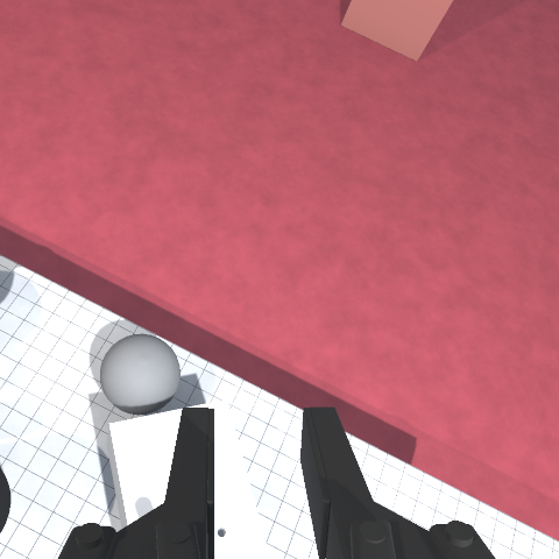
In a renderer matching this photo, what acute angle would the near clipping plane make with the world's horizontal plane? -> 32°
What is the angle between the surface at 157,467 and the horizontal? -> 0°
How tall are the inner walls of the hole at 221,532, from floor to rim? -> 1 cm
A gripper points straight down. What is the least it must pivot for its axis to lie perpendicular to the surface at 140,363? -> 7°
